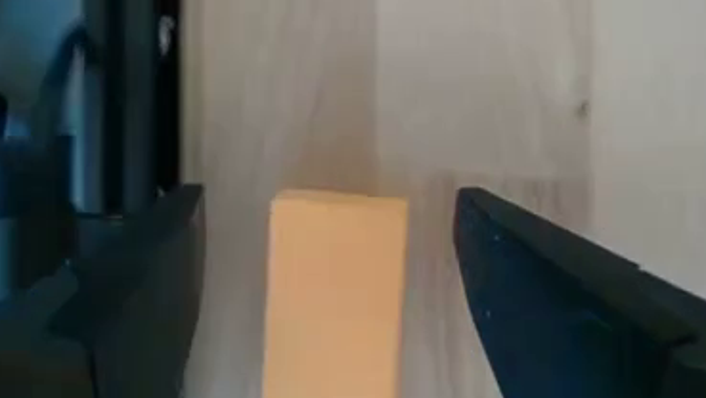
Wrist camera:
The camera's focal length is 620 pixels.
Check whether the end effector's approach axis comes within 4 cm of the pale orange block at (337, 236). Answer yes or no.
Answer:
Yes
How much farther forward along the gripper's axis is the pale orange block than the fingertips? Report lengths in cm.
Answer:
2.5
